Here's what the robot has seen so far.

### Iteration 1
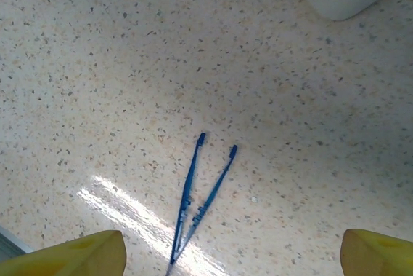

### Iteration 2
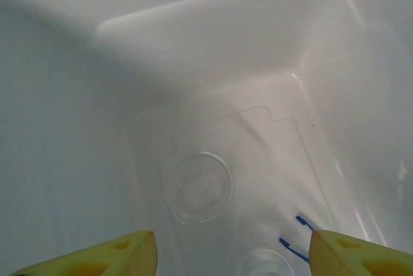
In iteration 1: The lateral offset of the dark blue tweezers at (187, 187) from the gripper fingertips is 0.031 m left.
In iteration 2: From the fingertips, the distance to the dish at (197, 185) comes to 0.169 m.
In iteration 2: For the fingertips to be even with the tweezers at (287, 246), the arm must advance 0.111 m.
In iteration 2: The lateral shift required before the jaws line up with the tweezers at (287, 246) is 0.050 m right.
